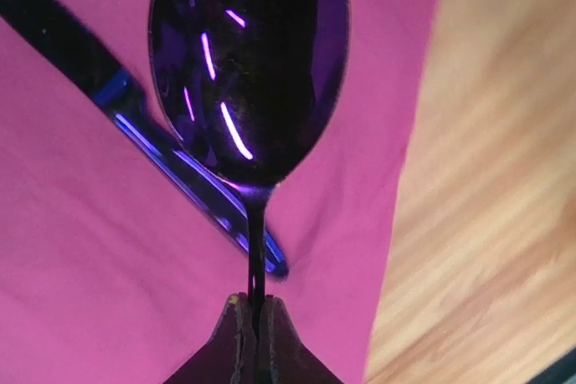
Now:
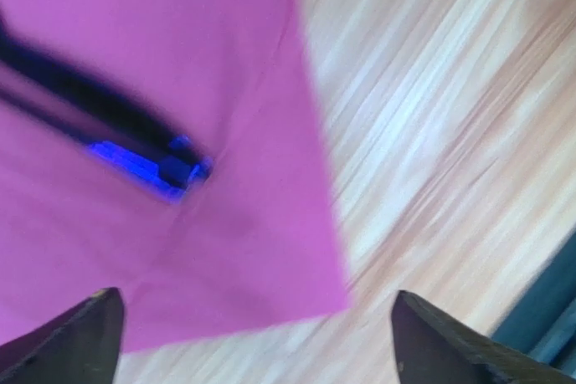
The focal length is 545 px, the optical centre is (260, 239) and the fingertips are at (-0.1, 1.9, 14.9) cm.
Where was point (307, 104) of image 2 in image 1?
[380, 241]
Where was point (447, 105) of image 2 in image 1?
[481, 266]
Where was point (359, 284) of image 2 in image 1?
[372, 381]
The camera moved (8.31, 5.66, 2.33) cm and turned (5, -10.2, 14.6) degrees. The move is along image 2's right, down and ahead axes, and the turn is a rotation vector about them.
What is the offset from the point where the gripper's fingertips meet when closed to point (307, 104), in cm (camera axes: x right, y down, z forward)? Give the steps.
Same point in image 1: (380, 241)
Lens distortion: small
With the camera's turn undone = (380, 241) rotated by (-5, 10.2, -14.6) degrees = (489, 245)
Parallax in x = 489 - 307 = 182 px
Pixels from centre = 489 - 260 = 229 px
Depth = (focal length * move right - pixels from centre * move ahead) / parallax = (545 * 8.31 - 229 * 2.33) / 182 = (4528.95 - 533.57) / 182 = 3995.38 / 182 = 22.0 cm
Right of the camera = (x - centre x) * depth / focal length = (307 - 260) * 22.0 / 545 = 1.9 cm
Down from the camera = (y - centre y) * depth / focal length = (104 - 239) * 22.0 / 545 = -5.4 cm
Offset = (right, down, depth) - fingertips = (1.9, -5.4, 22.0) - (-0.1, 1.9, 14.9) = (2.0, -7.3, 7.1) cm
Between the fingers? no
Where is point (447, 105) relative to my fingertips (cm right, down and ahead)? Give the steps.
Same point in image 1: (481, 266)
Lens distortion: small
With the camera's turn undone = (481, 266) rotated by (-5, 10.2, -14.6) degrees = (610, 243)
Parallax in x = 610 - 447 = 163 px
Pixels from centre = 610 - 260 = 350 px
Depth = (focal length * move right - pixels from centre * move ahead) / parallax = (545 * 8.31 - 350 * 2.33) / 163 = (4528.95 - 815.5) / 163 = 3713.45 / 163 = 22.8 cm
Right of the camera = (x - centre x) * depth / focal length = (447 - 260) * 22.8 / 545 = 7.8 cm
Down from the camera = (y - centre y) * depth / focal length = (105 - 239) * 22.8 / 545 = -5.6 cm
Offset = (right, down, depth) - fingertips = (7.8, -5.6, 22.8) - (-0.1, 1.9, 14.9) = (7.9, -7.5, 7.9) cm
Between the fingers? no
